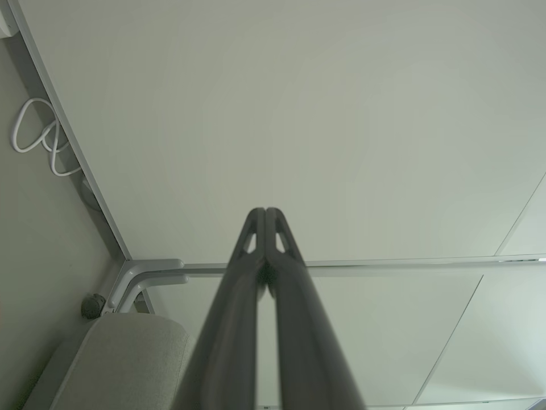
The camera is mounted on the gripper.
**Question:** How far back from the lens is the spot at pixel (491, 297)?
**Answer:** approx. 37.7 inches

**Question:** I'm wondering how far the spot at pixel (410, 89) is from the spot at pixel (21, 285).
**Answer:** approx. 36.6 inches

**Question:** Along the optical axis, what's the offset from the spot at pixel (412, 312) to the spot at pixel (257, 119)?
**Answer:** approx. -16.7 inches

